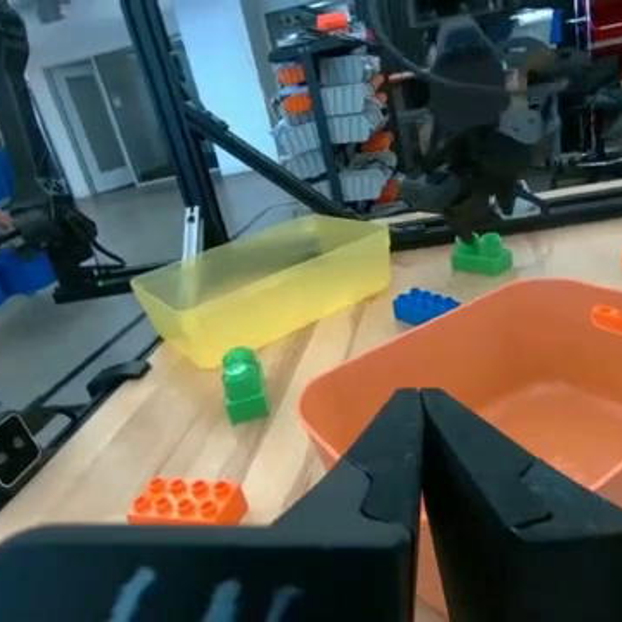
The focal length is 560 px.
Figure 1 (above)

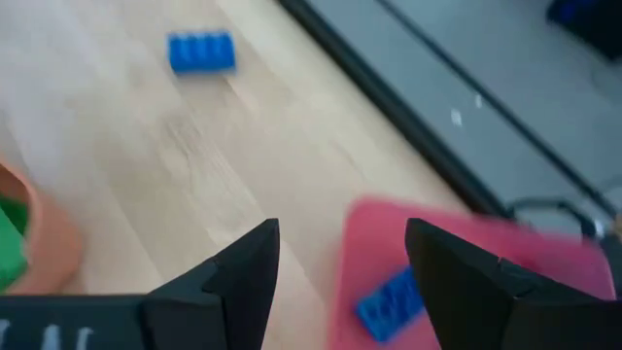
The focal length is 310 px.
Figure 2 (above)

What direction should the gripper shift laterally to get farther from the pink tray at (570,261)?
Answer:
left
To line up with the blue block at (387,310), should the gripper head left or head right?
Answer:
right
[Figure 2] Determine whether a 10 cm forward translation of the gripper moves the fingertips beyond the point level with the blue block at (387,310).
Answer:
yes
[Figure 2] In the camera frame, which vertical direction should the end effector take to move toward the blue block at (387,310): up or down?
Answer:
down
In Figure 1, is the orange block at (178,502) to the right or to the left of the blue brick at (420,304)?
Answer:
left
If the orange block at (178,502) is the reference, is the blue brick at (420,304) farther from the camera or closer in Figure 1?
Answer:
farther
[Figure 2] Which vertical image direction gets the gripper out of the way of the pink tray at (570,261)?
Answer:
up
